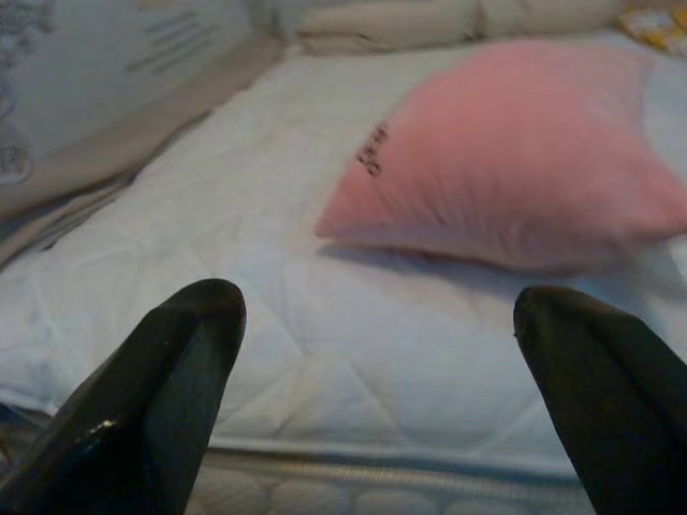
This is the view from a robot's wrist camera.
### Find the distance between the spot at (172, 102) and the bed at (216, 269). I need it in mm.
520 millimeters or so.

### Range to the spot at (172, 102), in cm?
Approximately 78.9 centimeters.

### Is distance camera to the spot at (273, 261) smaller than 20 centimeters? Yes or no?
No

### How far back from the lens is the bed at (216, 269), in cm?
It's roughly 40.5 centimeters from the lens.

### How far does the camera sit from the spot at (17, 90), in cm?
It's about 50.6 centimeters away.

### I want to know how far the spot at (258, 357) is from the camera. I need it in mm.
About 338 millimeters from the camera.

